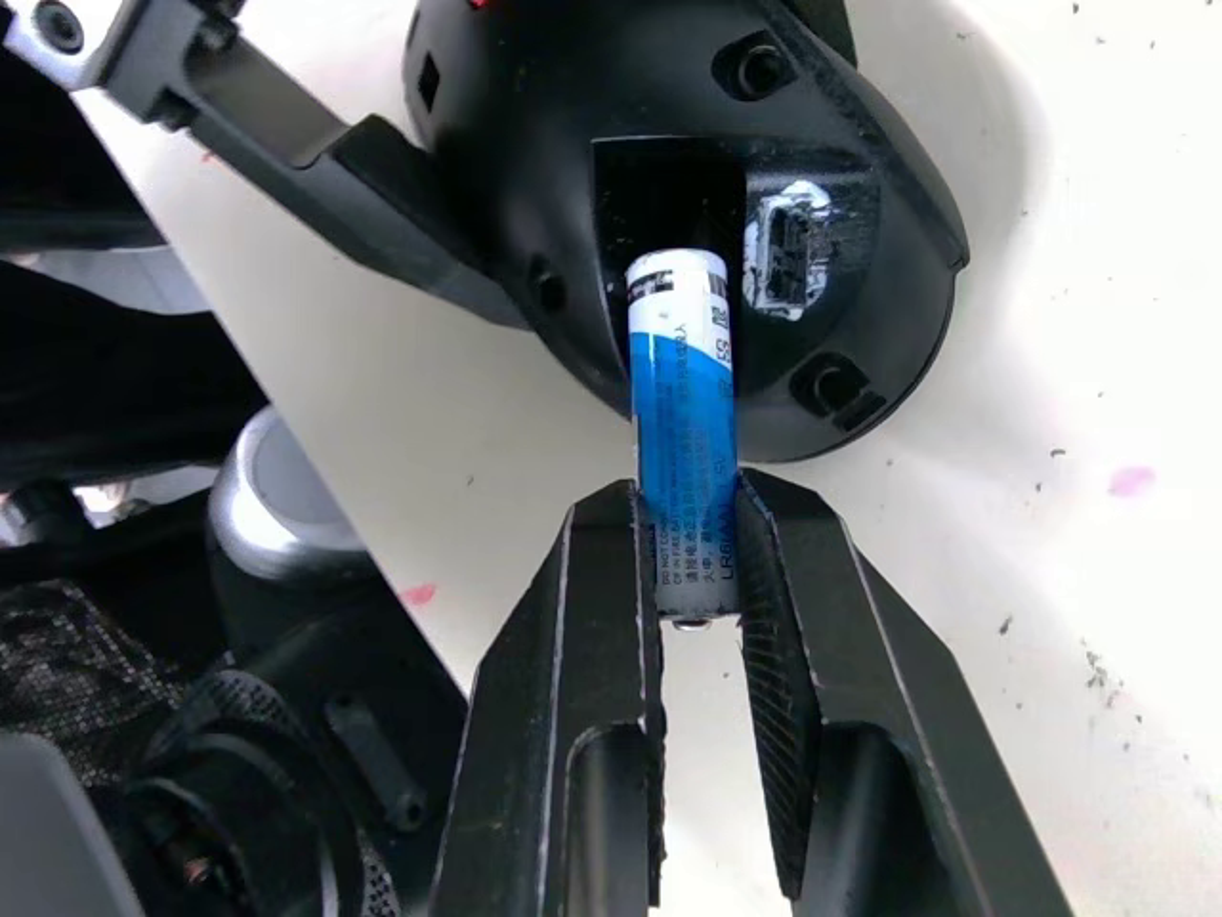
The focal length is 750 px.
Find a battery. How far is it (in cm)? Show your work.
Pixel: (680, 352)
Edge pixels: (676, 249), (694, 619)
Apparent size = √((694 - 676)² + (619 - 249)²) = 370 px
True size ≈ 4.7 cm
Depth = focal length · true size / apparent size = 750 · 4.7 / 370 = 9.5 cm
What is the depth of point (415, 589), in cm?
16.4
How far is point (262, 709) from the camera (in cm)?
26.2
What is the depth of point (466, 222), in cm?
11.9
